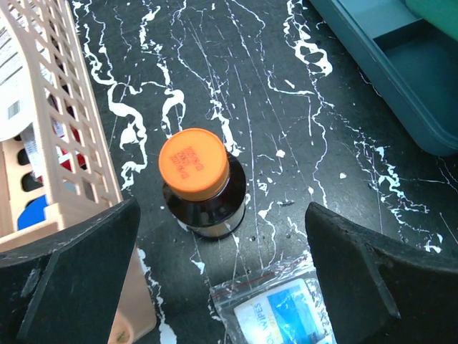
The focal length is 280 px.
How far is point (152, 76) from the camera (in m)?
0.25
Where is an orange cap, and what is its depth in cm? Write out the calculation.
Position in the image: (193, 158)
Endpoints: (185, 130), (201, 200)
Size in pixels = sqrt((201 - 185)^2 + (200 - 130)^2) = 72 px
True size: about 3.0 cm
Depth = focal length * true size / size in pixels = 280 * 3.0 / 72 = 11.7 cm
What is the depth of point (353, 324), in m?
0.09
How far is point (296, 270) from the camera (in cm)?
18.8
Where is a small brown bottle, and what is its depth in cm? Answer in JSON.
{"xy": [204, 189], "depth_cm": 11.2}
